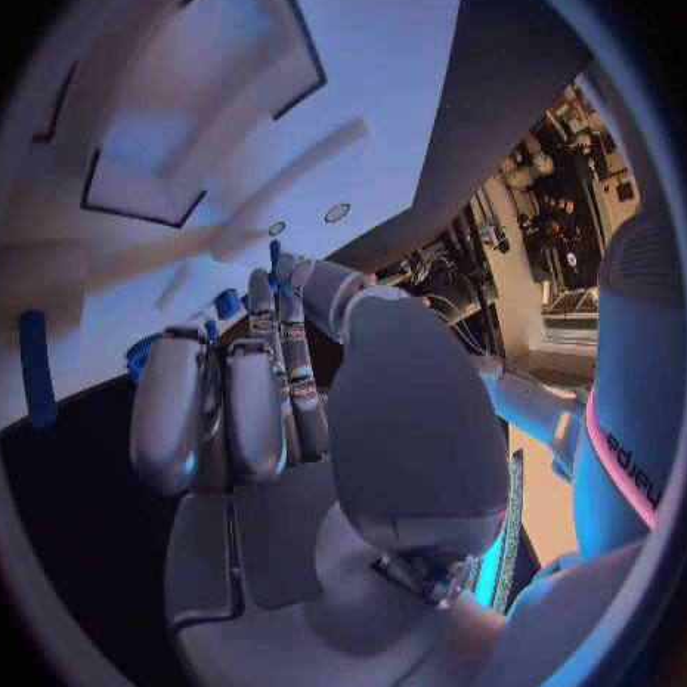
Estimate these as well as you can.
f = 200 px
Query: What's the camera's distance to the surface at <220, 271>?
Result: 13.1 cm
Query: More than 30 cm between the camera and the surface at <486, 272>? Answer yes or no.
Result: yes
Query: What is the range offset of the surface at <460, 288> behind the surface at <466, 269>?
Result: 72.3 cm
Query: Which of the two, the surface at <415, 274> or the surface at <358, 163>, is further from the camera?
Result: the surface at <415, 274>
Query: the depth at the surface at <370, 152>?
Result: 10.2 cm
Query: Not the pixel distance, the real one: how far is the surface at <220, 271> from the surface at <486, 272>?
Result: 69.2 cm
